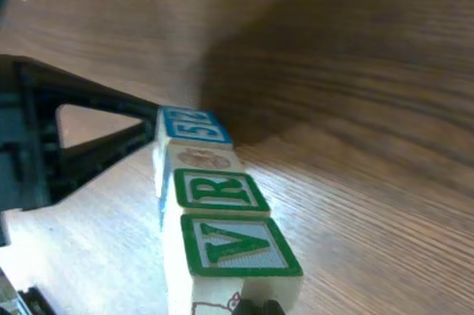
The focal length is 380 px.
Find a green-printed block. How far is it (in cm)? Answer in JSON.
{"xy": [237, 245], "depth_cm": 10.3}
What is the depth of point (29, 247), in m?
0.507
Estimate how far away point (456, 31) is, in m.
0.133
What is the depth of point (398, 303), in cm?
15.9
